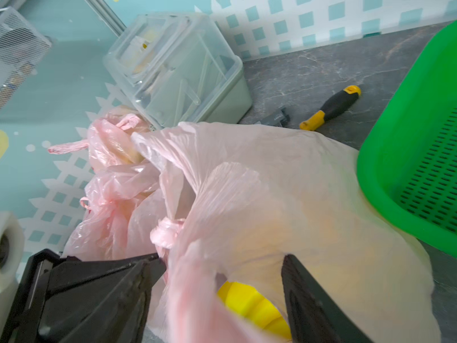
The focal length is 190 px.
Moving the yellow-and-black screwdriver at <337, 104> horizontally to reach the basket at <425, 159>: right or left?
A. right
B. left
A. right
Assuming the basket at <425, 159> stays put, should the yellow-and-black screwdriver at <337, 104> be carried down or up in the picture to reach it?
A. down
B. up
A. down
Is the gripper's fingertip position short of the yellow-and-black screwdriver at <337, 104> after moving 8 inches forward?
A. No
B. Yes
B. Yes
